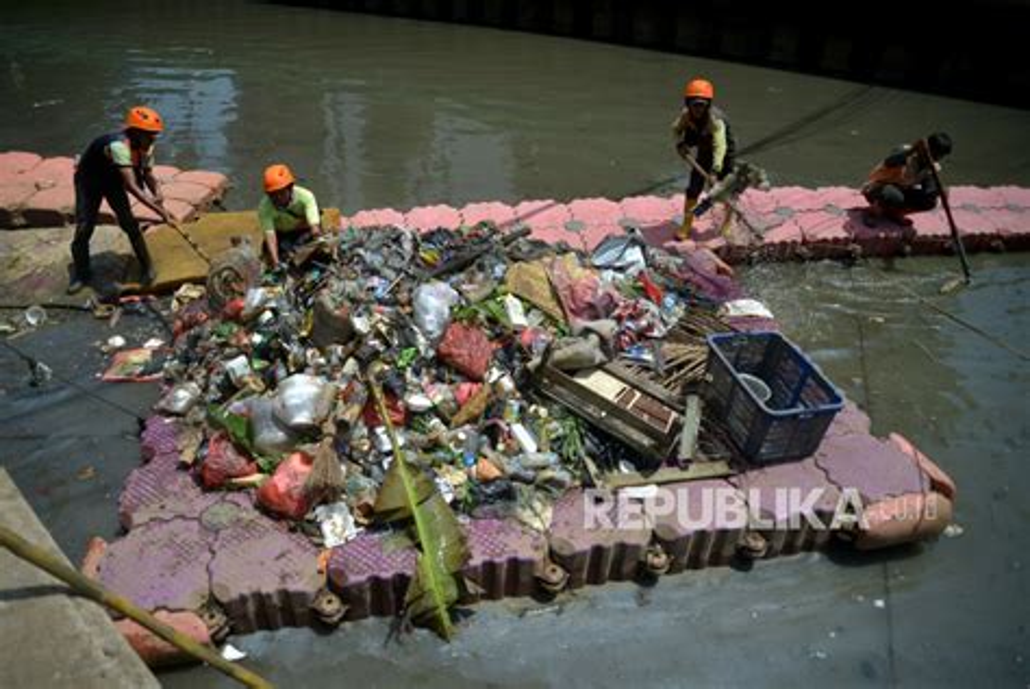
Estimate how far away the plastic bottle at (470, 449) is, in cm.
457.8
